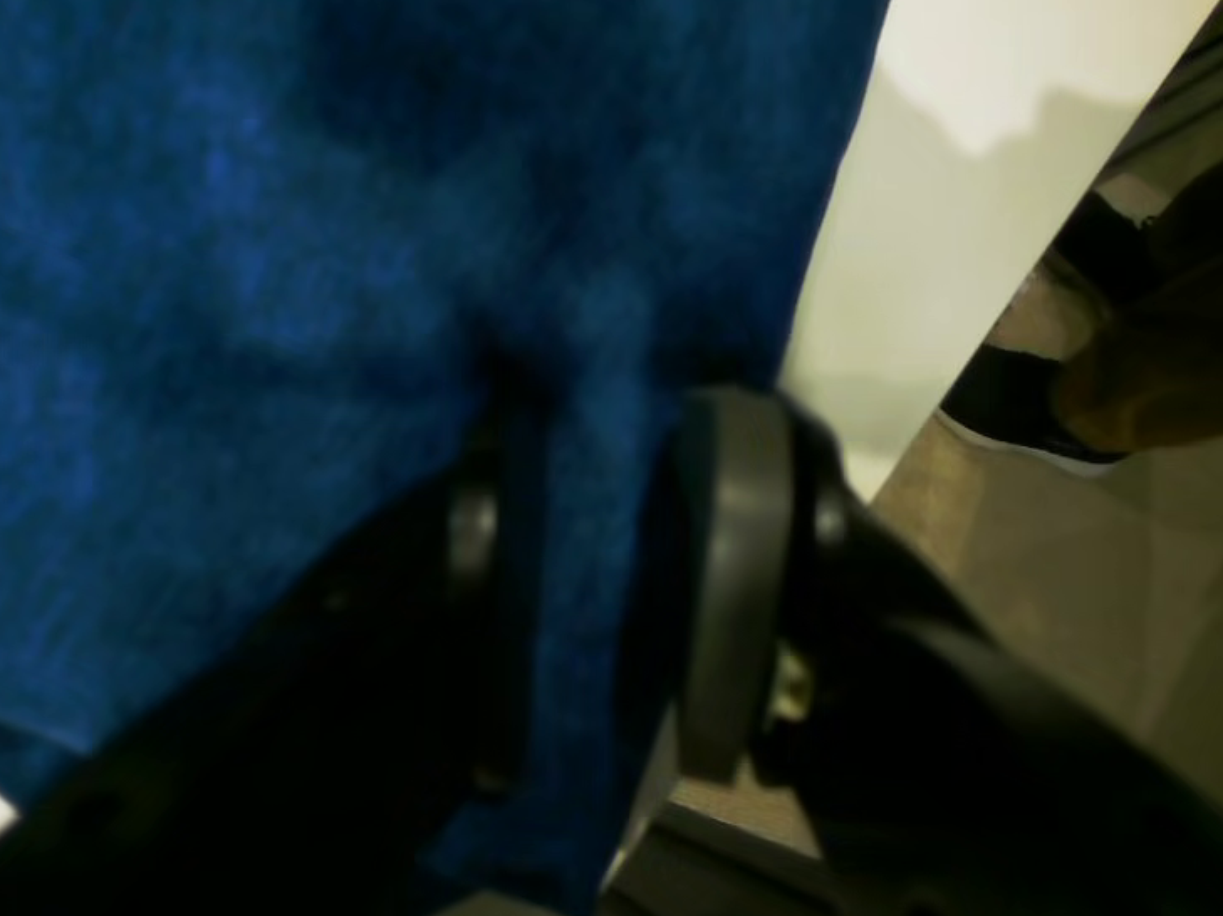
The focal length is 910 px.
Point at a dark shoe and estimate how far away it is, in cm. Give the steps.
Location: (999, 405)
Opposite edges: (1026, 451), (1052, 361)
Size in the image = √((1052 - 1026)² + (451 - 361)²) = 94 px
Real size ≈ 11.6 cm
Depth = focal length · real size / size in the image = 910 · 11.6 / 94 = 112.3 cm
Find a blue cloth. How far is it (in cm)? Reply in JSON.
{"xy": [96, 203], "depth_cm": 11.7}
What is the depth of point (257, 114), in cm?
12.2
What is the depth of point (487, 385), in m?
0.138
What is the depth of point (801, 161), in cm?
15.1
